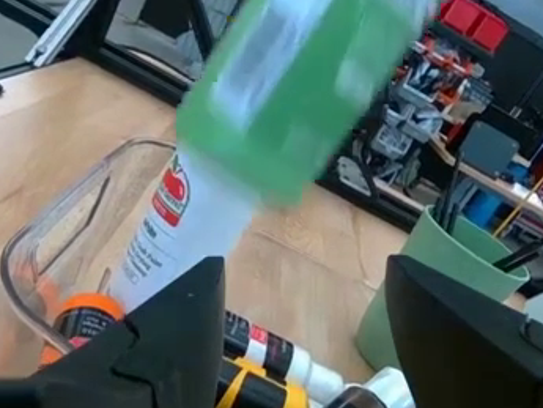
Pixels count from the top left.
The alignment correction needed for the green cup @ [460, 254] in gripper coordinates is 12.7 cm to the right and 10.5 cm down.
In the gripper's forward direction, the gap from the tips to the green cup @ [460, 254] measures 21.0 cm.
